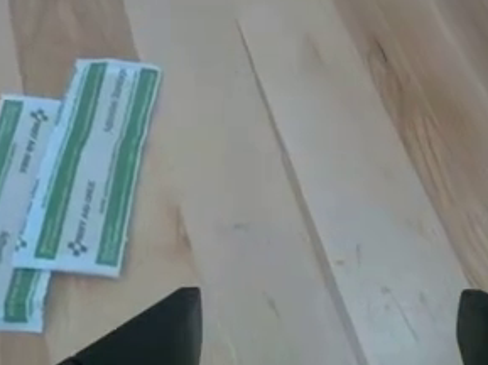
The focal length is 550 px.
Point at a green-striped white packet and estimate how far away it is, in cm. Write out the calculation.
Position in the image: (73, 239)
Edge pixels: (44, 158), (135, 176)
Size in the image = √((135 - 44)² + (176 - 158)²) = 93 px
Real size ≈ 3.5 cm
Distance from the camera = focal length × real size / size in the image = 550 × 3.5 / 93 = 20.7 cm
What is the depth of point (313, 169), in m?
0.205
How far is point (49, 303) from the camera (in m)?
0.180
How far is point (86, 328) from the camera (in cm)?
17.7
